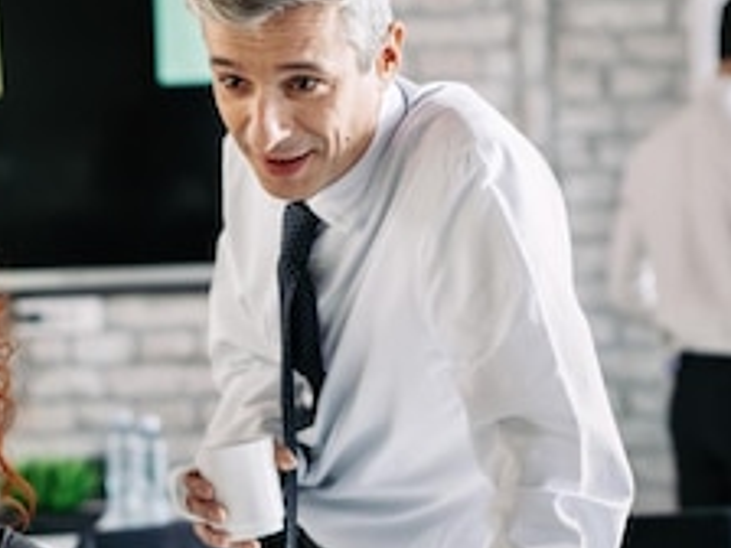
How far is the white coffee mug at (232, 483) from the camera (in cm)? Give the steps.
Opposite edges: (231, 443), (246, 541)
True size ≈ 9.6 cm
Apparent size = sqrt((246 - 231)^2 + (541 - 443)^2) = 99 px
Focal length ≈ 2630 px
Distance from the camera = focal length * true size / apparent size = 2630 * 9.6 / 99 = 255.0 cm
